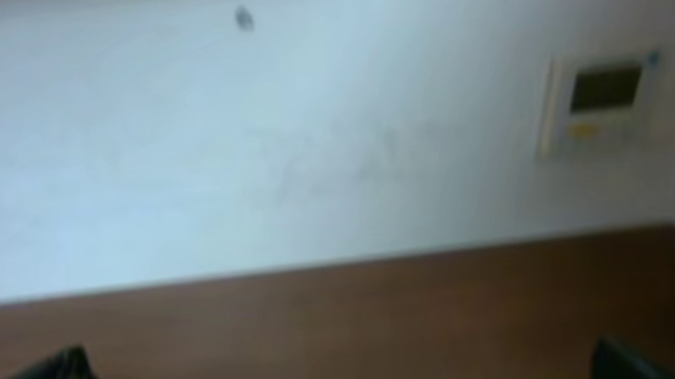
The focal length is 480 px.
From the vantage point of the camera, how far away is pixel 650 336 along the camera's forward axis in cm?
53.1

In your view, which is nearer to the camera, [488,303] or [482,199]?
[488,303]

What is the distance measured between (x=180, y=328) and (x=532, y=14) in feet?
1.802

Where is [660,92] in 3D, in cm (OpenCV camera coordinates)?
(39.7, -11.9, 59.8)

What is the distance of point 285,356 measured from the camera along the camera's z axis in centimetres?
53.5

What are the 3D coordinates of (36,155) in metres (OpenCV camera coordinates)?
(-0.358, -0.040, 0.554)

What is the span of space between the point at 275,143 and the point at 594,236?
0.472m

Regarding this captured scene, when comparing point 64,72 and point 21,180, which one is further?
point 21,180

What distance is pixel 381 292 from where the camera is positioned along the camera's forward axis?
0.617 m

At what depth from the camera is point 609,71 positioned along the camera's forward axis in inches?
22.48

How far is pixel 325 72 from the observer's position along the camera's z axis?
1.791ft

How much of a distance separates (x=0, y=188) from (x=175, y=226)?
0.211 meters

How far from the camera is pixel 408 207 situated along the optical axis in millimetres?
651

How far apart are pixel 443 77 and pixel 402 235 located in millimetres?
226

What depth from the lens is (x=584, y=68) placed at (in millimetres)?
566

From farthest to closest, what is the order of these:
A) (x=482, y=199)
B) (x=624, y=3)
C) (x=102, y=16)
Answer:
(x=482, y=199)
(x=624, y=3)
(x=102, y=16)

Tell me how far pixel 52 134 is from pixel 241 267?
11.42 inches

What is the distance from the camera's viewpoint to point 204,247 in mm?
645

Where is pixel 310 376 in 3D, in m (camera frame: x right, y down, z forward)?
(-0.029, 0.201, 0.509)

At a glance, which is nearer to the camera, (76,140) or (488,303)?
(76,140)

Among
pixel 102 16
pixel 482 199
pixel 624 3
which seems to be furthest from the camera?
pixel 482 199

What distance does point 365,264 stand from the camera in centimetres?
66.7

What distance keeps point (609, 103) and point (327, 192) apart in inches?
14.28
